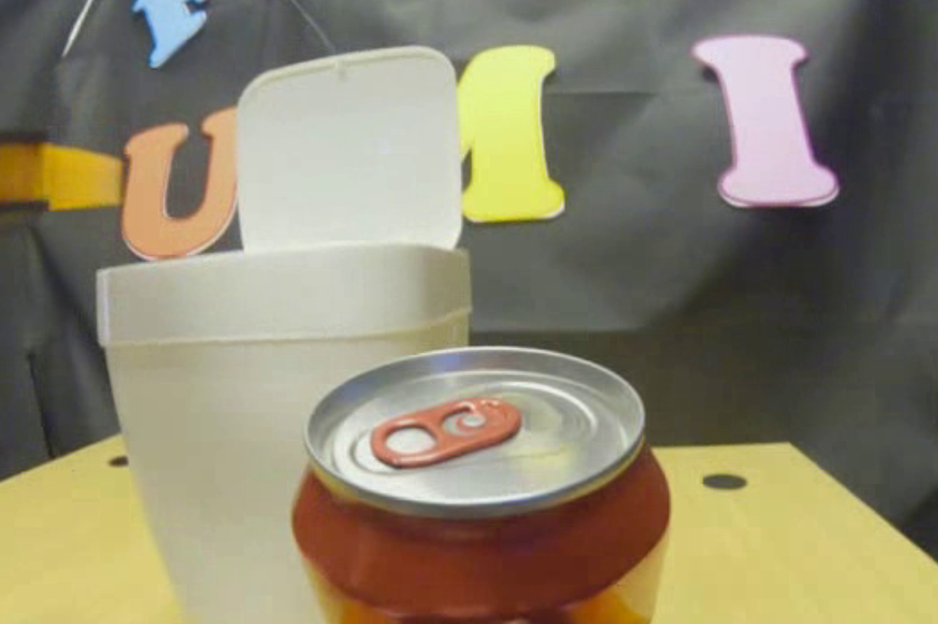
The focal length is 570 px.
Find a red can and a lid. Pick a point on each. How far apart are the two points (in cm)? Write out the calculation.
Red can: pixel (481, 501), depth ≈ 7.3 cm
Lid: pixel (474, 429), depth ≈ 8.7 cm
Difference across the image ≈ 1.0 cm
Depth difference = 8.7 - 7.3 = 1.4 cm
Distance = sqrt(difference across the image^2 + depth difference^2) = sqrt(1.0^2 + 1.4^2) = 1.7 cm
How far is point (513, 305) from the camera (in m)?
0.756
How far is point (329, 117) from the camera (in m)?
0.392
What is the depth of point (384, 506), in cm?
7.5
